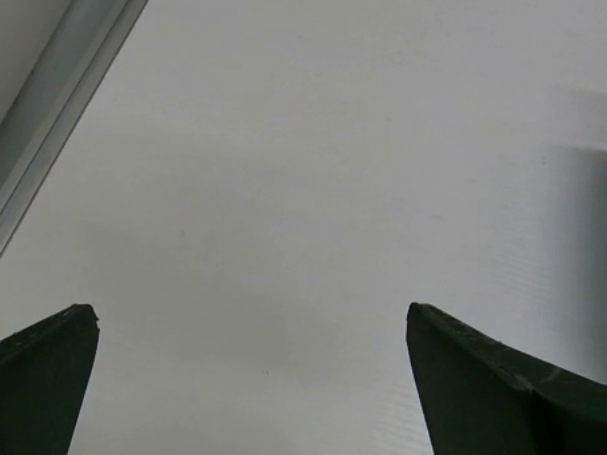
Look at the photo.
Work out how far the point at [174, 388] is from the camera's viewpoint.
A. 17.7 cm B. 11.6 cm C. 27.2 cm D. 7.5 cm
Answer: C
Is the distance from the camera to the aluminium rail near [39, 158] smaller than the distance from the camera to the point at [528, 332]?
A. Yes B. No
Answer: B
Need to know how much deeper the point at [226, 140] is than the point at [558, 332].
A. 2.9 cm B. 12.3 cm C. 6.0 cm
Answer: C
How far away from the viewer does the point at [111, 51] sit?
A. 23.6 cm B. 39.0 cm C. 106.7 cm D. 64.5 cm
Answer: B
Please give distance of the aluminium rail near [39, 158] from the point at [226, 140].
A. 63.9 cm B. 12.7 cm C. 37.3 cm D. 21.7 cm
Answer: B
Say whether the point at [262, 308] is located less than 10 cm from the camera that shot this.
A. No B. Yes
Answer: A
